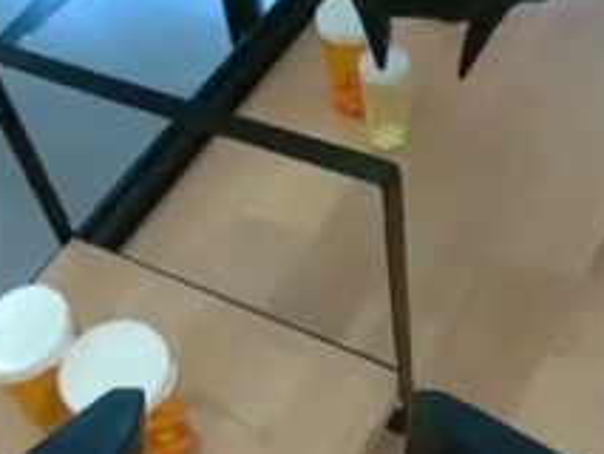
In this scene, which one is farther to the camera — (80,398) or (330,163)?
(80,398)

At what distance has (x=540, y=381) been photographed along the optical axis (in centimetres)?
45.9

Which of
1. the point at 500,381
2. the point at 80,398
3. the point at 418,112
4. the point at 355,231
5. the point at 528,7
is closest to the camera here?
the point at 80,398

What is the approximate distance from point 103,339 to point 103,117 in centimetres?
161.5

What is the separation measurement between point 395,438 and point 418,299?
0.084m

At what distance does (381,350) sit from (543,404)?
8.2cm

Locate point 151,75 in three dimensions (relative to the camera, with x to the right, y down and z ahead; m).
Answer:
(-0.335, -0.331, 2.016)

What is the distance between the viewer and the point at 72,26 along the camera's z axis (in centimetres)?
217.4

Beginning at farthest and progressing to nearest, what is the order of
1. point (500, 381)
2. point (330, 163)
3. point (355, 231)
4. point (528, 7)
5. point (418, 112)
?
point (528, 7) > point (418, 112) > point (355, 231) > point (500, 381) > point (330, 163)

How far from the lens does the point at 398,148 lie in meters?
0.574

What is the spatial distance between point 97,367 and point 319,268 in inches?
7.46

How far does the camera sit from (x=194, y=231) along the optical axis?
1.789 ft

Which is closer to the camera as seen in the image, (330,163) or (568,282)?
(330,163)

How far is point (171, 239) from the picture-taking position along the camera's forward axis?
54.3cm

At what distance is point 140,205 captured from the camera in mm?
549

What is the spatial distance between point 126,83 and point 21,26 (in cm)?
197.5

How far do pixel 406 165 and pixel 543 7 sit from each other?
0.171 metres

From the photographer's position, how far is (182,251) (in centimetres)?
53.6

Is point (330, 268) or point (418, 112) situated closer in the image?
point (330, 268)

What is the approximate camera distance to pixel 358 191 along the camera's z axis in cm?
55.5

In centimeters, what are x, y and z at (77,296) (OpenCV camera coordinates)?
(-11.7, 3.6, 46.5)

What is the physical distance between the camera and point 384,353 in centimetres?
47.8

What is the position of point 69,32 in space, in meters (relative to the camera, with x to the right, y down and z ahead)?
(-0.555, -0.459, 2.158)
